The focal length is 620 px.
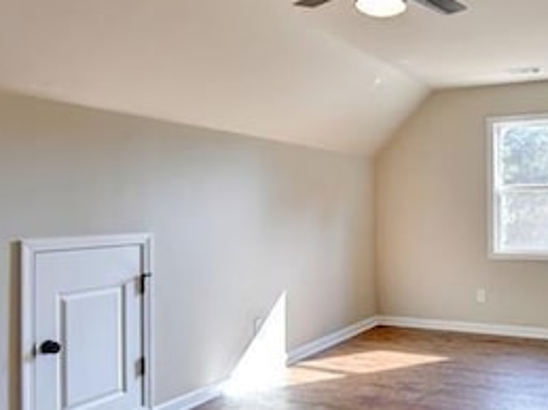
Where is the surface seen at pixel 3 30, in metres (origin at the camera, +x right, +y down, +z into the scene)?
(-1.09, -0.72, 2.77)

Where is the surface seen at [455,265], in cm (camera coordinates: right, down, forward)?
(181, 59, 591)

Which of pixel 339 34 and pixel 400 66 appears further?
pixel 400 66

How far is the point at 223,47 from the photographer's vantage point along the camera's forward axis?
354 centimetres

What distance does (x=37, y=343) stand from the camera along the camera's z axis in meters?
3.24

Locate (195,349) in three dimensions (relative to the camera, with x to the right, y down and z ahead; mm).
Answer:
(-479, 949, 4229)

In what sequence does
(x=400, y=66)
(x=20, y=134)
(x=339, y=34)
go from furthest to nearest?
(x=400, y=66) → (x=339, y=34) → (x=20, y=134)

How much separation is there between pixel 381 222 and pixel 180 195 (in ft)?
9.31

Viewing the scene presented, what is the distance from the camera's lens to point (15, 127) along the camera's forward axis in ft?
10.3

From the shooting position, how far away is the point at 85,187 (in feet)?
11.5

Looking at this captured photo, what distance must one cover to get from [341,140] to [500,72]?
59.6 inches

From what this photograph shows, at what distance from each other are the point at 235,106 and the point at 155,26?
3.65 feet

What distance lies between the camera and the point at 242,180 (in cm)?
460

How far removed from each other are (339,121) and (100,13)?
8.69 feet

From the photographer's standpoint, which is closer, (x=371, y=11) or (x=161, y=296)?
(x=371, y=11)

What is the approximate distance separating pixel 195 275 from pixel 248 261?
1.84ft

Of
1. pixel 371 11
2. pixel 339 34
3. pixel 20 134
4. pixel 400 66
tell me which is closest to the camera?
pixel 371 11

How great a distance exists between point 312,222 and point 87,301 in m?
2.32

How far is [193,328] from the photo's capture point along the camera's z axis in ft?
13.8

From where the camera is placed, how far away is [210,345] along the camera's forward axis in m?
4.35

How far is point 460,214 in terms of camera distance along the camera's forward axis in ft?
19.3

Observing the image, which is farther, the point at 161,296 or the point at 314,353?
the point at 314,353

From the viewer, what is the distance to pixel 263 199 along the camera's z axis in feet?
15.8
